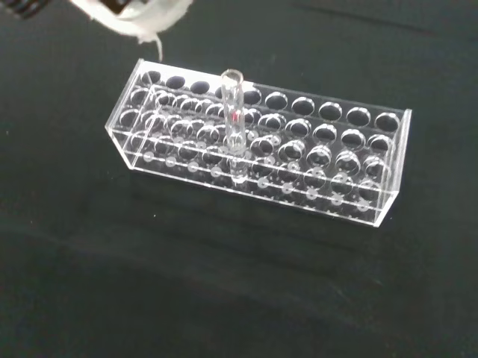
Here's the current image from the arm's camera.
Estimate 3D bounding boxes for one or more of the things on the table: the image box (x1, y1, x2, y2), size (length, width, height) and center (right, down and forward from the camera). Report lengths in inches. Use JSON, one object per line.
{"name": "clear acrylic tube rack", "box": [105, 60, 412, 227], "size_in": [9.8, 3.3, 3.9], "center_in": [0.6, -1.7, 16.1]}

